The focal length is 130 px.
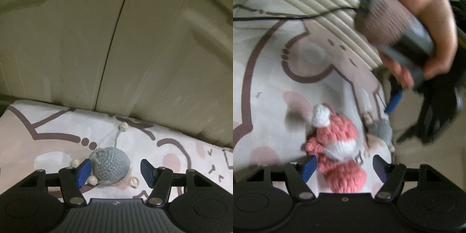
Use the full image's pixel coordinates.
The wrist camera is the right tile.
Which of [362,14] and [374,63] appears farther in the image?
[374,63]

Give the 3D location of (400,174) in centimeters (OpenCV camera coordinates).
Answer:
(3.3, 3.6, 7.5)

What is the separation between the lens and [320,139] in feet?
0.510

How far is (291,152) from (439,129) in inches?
7.07

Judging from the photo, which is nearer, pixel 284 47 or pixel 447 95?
pixel 447 95

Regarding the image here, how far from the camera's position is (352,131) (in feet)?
0.546

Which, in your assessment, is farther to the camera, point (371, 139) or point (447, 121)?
point (371, 139)

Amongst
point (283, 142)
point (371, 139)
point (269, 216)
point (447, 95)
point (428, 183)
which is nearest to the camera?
point (269, 216)

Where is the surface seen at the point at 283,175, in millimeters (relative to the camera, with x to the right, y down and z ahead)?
(-46, 41, 78)

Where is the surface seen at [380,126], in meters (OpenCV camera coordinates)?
(0.062, 0.021, 0.264)

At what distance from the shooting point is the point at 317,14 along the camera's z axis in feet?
0.884

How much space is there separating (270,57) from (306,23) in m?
0.159

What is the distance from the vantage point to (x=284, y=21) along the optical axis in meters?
0.190

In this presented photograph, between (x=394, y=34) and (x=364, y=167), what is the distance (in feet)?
0.747

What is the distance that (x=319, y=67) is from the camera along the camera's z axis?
0.232m

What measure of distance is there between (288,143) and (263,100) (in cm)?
6.0

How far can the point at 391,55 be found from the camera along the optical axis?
0.103 metres

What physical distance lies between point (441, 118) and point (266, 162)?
0.655ft

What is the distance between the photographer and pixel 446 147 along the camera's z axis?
0.258 metres

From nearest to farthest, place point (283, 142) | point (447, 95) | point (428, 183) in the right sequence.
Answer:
point (428, 183), point (447, 95), point (283, 142)

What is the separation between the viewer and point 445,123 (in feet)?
0.403

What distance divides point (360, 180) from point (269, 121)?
13.4cm

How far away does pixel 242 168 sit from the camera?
92 millimetres
